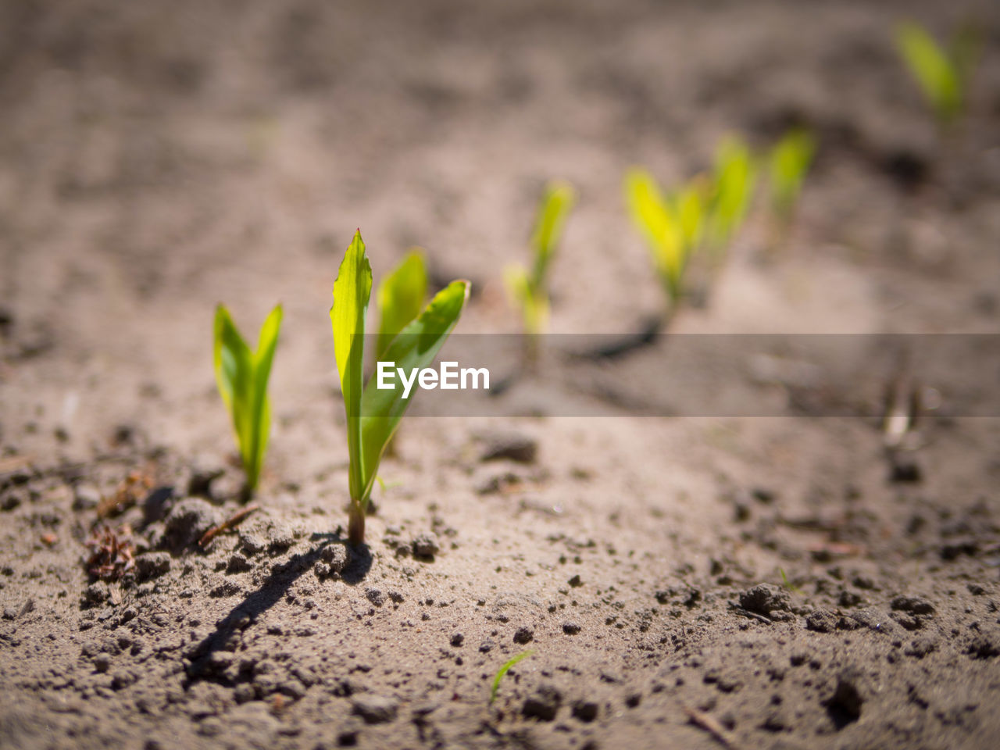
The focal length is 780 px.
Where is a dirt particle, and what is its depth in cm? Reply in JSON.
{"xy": [187, 524], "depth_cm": 15.2}
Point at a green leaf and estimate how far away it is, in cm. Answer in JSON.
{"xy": [352, 348], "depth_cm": 13.0}
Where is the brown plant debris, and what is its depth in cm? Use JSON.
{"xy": [225, 525], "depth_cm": 15.1}
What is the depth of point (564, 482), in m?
0.184
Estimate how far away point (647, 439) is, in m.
0.204
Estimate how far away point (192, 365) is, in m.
0.215
